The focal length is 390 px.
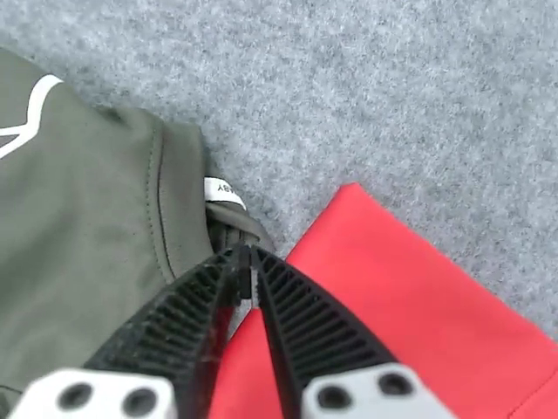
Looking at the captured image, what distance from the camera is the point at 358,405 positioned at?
0.072 metres

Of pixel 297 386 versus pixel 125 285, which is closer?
pixel 297 386

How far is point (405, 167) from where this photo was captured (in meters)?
0.196

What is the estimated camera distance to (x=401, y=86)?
0.621 feet

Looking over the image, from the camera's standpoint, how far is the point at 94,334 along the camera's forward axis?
163mm

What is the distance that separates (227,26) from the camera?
0.172 metres

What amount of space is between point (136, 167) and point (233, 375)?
9.7cm

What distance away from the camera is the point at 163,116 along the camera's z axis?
17.2 centimetres

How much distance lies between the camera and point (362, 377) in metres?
0.077

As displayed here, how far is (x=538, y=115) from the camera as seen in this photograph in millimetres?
204

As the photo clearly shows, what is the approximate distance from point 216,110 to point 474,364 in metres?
0.172

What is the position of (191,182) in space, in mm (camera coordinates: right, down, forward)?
(-34, -9, 163)

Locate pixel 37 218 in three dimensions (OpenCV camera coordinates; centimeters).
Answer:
(-9.3, 0.5, 15.6)

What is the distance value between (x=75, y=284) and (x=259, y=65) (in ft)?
0.397

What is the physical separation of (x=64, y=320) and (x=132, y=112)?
9.0 centimetres

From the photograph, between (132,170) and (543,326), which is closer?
(132,170)

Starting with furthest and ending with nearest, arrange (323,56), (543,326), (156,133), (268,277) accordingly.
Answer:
1. (543,326)
2. (323,56)
3. (156,133)
4. (268,277)

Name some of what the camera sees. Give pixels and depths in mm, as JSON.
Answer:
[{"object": "white label", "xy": [224, 189], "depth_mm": 175}, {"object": "red shirt", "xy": [376, 296], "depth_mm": 179}]
